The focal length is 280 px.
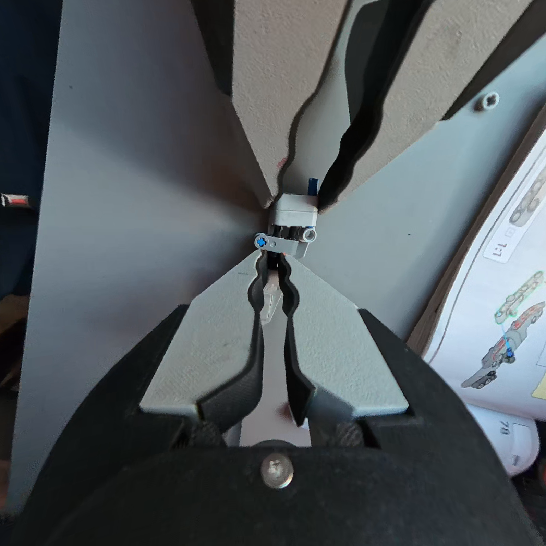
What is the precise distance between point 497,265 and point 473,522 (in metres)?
0.15

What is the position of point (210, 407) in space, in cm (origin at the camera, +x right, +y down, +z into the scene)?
(-1.5, 3.2, 6.4)

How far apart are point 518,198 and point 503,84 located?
0.179 ft

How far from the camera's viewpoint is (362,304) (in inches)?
6.78

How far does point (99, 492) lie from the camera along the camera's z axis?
0.05 m

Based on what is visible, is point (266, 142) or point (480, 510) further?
point (266, 142)

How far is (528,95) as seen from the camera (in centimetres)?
13.4

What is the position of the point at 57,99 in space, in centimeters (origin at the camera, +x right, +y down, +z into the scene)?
(-10.0, -8.0, 13.1)

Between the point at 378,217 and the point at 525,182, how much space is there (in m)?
0.07

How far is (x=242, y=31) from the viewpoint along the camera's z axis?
0.220 feet

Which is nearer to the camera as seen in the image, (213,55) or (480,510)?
(480,510)

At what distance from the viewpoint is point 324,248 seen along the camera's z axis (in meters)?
0.16

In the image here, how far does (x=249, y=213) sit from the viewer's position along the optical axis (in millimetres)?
152

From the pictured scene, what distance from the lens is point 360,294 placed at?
170 mm

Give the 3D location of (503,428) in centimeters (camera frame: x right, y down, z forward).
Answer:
(16.7, 11.3, 19.6)

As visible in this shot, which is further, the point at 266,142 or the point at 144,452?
the point at 266,142

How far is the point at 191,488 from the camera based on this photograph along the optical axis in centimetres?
4.6

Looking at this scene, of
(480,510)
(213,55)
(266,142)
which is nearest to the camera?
(480,510)

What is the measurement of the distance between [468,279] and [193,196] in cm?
16.0

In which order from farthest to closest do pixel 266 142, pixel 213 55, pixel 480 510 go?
pixel 266 142
pixel 213 55
pixel 480 510

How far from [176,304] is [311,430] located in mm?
106

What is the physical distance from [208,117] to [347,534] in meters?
0.15

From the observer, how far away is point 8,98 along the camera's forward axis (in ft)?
0.59
